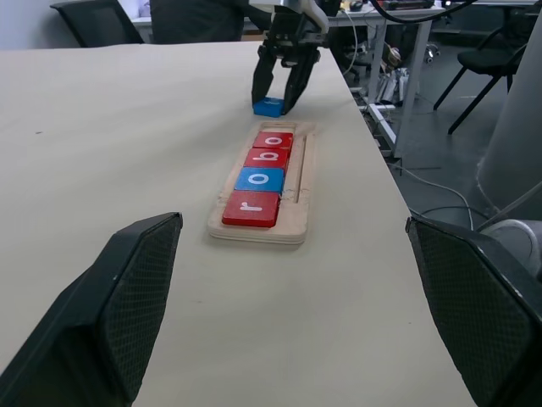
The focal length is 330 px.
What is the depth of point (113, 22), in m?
1.031
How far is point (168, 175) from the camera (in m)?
0.255
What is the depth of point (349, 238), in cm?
19.1
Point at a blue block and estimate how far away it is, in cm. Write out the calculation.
Position in the image: (266, 180)
Edges: (238, 178), (282, 180)
Apparent size = sqrt((282 - 238)**2 + (180 - 178)**2) = 44 px
Physical size ~ 3.1 cm
Depth = focal length * physical size / apparent size = 330 * 3.1 / 44 = 23.2 cm
